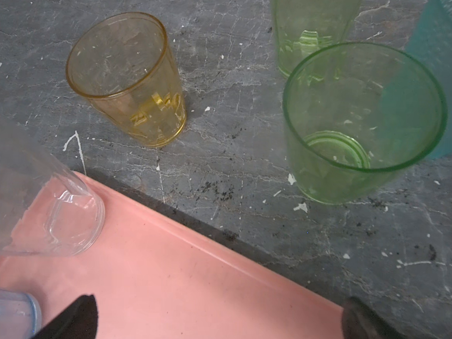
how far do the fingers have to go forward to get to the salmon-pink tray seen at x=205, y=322 5.9 cm
